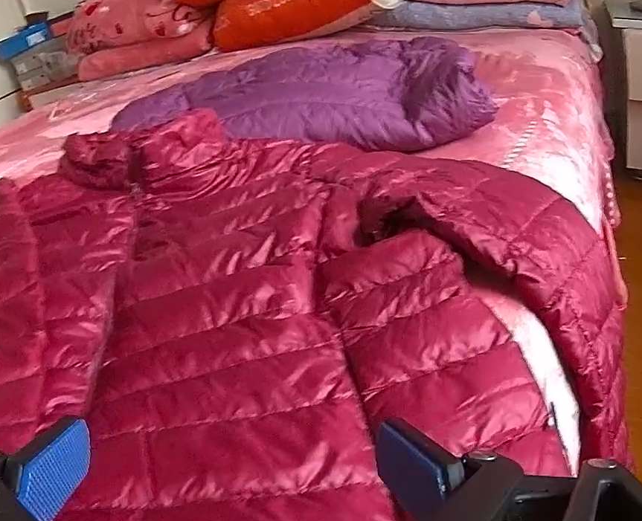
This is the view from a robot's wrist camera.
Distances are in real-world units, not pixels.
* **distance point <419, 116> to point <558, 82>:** 39.5 cm
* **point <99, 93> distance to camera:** 154.0 cm
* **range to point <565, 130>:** 68.3 cm
